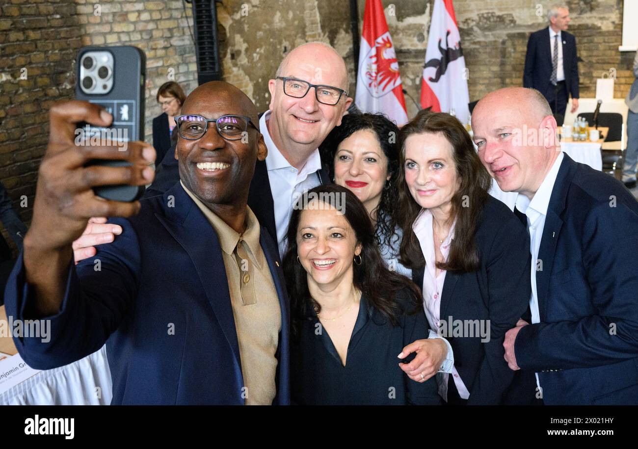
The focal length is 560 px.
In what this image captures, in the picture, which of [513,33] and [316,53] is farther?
[513,33]

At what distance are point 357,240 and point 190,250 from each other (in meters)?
0.92

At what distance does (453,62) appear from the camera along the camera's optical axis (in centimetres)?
781

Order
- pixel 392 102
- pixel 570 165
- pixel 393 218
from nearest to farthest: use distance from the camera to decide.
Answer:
pixel 570 165 → pixel 393 218 → pixel 392 102

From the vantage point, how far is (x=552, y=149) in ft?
6.82

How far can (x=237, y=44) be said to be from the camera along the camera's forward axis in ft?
22.3

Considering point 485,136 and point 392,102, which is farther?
point 392,102

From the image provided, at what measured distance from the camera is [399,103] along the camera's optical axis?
7.95 meters

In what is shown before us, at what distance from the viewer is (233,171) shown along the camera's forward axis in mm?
1614

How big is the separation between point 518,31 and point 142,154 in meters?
9.50

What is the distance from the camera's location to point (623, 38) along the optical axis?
28.4 ft

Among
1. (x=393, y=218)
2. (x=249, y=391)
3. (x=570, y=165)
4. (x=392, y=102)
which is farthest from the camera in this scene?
(x=392, y=102)

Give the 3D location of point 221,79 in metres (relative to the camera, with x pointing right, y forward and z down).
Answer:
(-1.14, 6.56, -1.69)

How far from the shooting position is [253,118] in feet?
5.59

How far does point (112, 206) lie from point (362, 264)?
1.47 meters

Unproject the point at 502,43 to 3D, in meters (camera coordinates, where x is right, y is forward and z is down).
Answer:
(3.05, 9.37, -3.01)

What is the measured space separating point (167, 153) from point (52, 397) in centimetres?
115

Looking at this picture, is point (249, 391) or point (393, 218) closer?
point (249, 391)

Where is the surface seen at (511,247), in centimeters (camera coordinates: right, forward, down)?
(74, 218, 9)

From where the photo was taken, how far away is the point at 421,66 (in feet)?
32.5

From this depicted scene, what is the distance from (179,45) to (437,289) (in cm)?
494

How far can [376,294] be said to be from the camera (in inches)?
86.7

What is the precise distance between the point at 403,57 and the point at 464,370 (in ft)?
27.8
